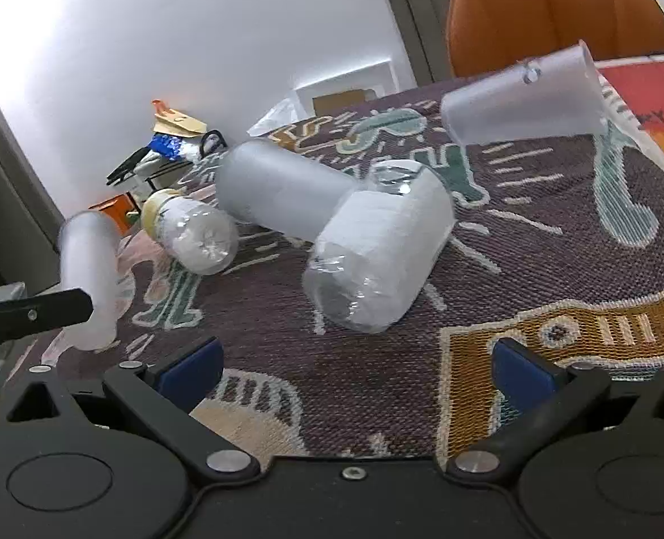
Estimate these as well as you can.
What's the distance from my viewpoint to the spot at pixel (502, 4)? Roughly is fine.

In this image, the depth of the spot at pixel (502, 4) is roughly 25 in.

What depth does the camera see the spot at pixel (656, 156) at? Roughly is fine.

From the look of it, the spot at pixel (656, 156) is 9 in from the camera.

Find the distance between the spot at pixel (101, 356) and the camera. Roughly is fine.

The photo places the spot at pixel (101, 356) at a depth of 13 in.

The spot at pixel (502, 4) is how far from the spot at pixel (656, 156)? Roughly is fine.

distance from the spot at pixel (656, 156) to the spot at pixel (502, 4) is roughly 22 in

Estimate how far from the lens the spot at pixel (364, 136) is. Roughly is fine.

The depth of the spot at pixel (364, 136) is 19 in.

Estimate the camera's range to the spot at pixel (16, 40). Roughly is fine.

The distance between the lens and the spot at pixel (16, 40) is 69 in.

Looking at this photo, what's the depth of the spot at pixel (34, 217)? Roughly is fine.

From where the picture was taken, the spot at pixel (34, 217) is about 92 in away.

